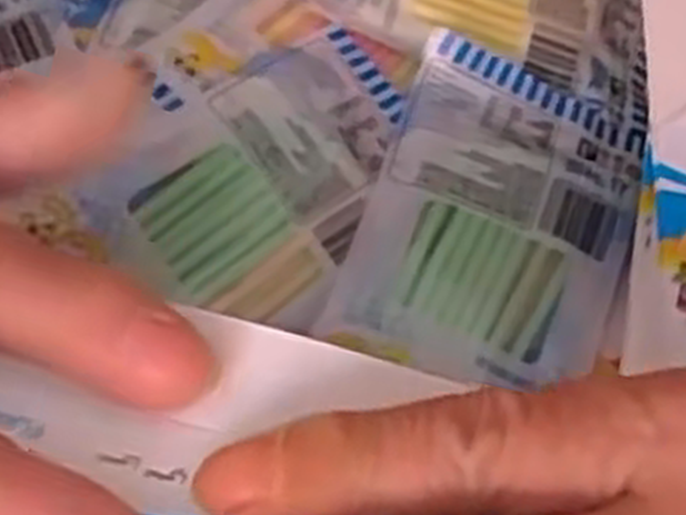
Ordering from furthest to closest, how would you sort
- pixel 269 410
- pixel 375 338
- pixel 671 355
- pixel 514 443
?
pixel 375 338 → pixel 671 355 → pixel 269 410 → pixel 514 443

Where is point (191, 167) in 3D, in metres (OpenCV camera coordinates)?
(-0.035, -0.021, 0.287)

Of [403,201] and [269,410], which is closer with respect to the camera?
[269,410]

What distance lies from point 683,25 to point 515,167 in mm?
54

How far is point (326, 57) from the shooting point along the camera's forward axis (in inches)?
11.95

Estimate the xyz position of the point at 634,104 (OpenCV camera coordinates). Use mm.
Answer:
(78, -41, 322)

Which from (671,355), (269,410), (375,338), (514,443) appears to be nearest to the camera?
(514,443)

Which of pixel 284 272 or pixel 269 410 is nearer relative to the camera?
pixel 269 410

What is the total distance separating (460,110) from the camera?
0.308m

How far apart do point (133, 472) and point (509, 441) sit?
0.218 ft

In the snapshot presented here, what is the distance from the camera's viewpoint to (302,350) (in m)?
0.218

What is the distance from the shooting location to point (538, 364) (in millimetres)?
289

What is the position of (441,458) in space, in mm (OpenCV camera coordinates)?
(15, 31, 189)

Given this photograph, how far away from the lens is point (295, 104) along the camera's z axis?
297 millimetres

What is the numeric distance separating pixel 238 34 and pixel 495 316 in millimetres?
94

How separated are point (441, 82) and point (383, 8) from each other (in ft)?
0.078

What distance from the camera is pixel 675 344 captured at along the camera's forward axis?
0.246 metres

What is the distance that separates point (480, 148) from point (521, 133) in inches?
0.51

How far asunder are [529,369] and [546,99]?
0.236ft

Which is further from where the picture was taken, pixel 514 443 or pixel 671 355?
pixel 671 355

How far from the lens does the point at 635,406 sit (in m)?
0.181

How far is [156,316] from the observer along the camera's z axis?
21.3 centimetres

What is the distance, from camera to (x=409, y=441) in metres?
0.192
